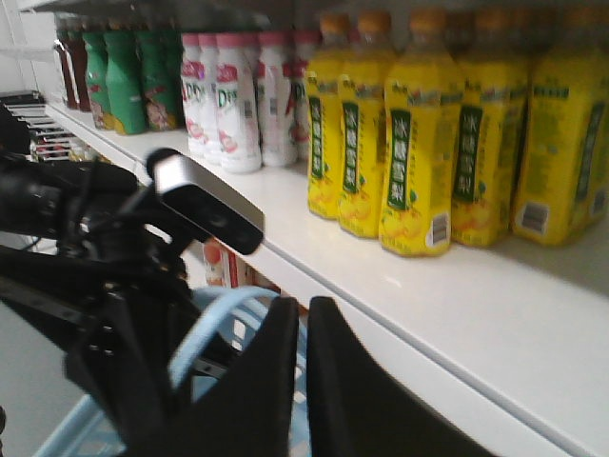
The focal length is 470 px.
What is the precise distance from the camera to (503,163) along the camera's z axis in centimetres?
44.3

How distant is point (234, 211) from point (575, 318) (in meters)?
0.276

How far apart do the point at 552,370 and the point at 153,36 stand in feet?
3.188

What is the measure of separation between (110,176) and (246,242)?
0.123 m

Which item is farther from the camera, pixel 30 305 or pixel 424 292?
pixel 424 292

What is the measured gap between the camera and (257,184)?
0.679 m

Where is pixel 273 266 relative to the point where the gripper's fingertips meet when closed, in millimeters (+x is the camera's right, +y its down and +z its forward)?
(-30, 24, 362)

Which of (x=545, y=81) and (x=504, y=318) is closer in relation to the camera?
(x=504, y=318)

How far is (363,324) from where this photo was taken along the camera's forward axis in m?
0.378

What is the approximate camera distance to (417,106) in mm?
396

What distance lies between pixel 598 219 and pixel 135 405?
501 millimetres

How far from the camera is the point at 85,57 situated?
121.9cm

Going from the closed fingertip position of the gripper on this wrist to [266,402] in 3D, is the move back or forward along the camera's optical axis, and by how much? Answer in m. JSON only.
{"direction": "back", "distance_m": 0.049}

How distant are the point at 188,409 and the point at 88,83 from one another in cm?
110.8

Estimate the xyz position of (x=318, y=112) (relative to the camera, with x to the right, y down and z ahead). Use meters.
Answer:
(0.017, -0.109, 0.506)

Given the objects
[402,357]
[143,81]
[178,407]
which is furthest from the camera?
[143,81]

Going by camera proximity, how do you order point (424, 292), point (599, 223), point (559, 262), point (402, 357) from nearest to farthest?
1. point (402, 357)
2. point (424, 292)
3. point (559, 262)
4. point (599, 223)

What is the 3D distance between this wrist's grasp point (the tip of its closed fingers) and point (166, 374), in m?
0.132

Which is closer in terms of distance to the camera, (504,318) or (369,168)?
(504,318)

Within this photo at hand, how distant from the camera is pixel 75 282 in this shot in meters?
0.245

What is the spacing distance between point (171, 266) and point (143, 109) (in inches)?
32.79

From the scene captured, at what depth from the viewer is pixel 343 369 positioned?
8.1cm

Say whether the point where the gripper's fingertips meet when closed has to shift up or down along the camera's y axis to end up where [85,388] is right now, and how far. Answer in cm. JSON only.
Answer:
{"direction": "down", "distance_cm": 5.6}

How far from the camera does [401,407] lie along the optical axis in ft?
0.230

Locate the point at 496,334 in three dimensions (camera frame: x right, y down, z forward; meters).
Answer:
(0.142, 0.089, 0.346)

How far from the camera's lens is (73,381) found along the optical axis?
0.239 metres

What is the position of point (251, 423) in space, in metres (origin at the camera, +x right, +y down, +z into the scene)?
(-0.007, 0.029, 0.065)
